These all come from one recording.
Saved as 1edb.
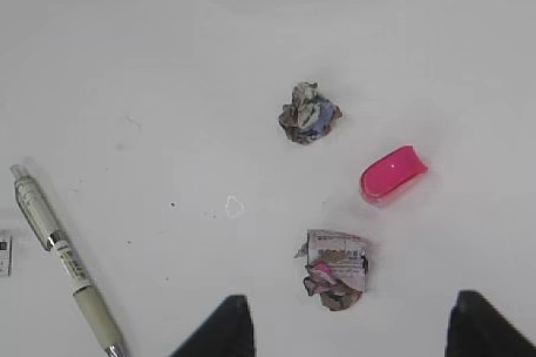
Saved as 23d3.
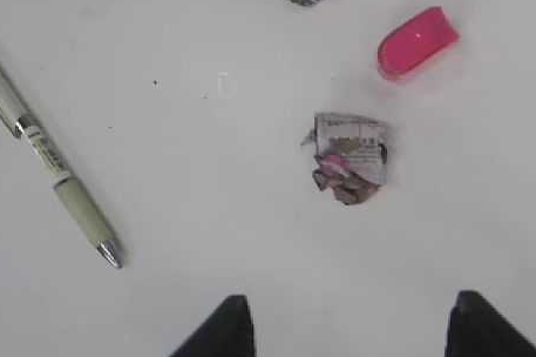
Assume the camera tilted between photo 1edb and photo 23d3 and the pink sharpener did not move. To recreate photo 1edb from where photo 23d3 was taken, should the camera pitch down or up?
Up.
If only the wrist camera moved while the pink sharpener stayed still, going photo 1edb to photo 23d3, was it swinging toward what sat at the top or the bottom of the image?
The bottom.
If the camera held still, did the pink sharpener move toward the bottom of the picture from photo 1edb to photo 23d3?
No.
